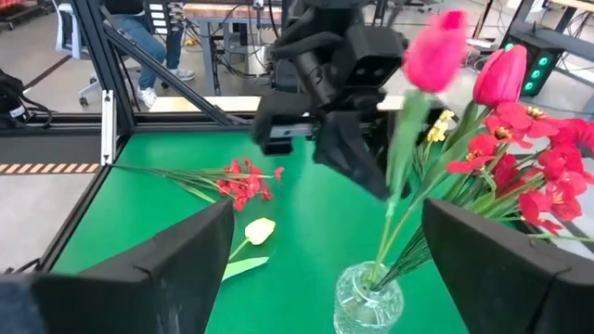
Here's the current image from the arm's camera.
- TCP approach distance the thin stem at (242, 245): 287 mm
- the red tulip at (497, 84) left/right of gripper: right
- the thin stem at (242, 245) L/R of the gripper: left
- wrist frame vert delta from the gripper axis to the red bloom at (484, 143): 3 mm up
- sensor-to-red tulip at (497, 84) distance: 221 mm
- the thin stem at (242, 245) height off gripper centerline, wrist view: 218 mm down
